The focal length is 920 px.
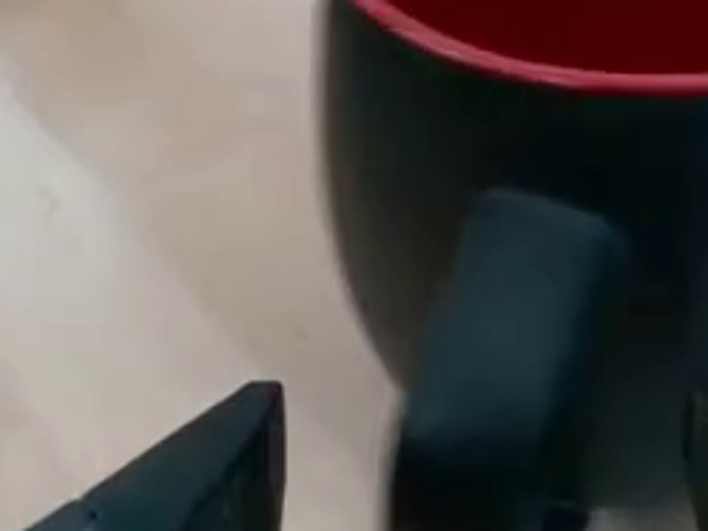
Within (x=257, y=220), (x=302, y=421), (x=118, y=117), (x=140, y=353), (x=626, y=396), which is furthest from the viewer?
(x=118, y=117)

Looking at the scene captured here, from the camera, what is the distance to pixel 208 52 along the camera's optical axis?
0.30 metres

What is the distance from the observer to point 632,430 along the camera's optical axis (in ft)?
0.40

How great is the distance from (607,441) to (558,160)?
1.57 inches

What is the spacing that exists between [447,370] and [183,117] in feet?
0.66

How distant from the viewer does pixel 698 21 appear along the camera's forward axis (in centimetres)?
16.5

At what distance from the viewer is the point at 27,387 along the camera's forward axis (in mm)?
223

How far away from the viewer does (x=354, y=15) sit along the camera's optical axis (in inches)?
4.76

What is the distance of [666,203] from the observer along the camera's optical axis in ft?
0.34

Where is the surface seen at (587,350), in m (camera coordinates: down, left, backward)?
(0.009, -0.025, -0.100)

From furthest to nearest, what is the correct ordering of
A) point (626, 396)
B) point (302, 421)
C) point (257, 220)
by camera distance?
point (257, 220) → point (302, 421) → point (626, 396)

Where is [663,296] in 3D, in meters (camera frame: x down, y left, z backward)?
(0.004, -0.037, -0.109)

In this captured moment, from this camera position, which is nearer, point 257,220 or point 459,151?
point 459,151

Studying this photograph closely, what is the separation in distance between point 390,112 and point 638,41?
74 mm

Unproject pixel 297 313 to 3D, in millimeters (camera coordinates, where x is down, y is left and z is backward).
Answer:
(12, 13, -225)

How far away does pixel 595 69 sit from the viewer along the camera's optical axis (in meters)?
0.17

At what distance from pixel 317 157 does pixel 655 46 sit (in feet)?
0.37

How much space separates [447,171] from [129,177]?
0.565ft

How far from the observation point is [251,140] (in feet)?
0.89

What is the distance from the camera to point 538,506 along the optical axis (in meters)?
0.10

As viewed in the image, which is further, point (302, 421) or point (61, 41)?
point (61, 41)

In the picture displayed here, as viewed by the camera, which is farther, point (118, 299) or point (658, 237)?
point (118, 299)
